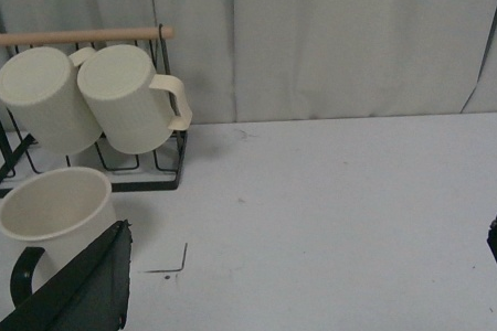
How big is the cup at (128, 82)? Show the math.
True size ≈ 11.6 cm
Edges: (109, 47), (162, 143)
Size in pixels = sqrt((162 - 109)^2 + (143 - 47)^2) = 110 px
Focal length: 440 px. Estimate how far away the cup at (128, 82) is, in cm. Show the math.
Distance from the camera = focal length * true size / size in pixels = 440 * 11.6 / 110 = 46.4 cm
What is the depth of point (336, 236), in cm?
45.1
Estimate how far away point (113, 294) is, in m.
0.088
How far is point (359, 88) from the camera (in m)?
0.618
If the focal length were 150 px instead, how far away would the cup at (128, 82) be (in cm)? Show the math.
Distance from the camera = focal length * true size / size in pixels = 150 * 11.6 / 110 = 15.8 cm
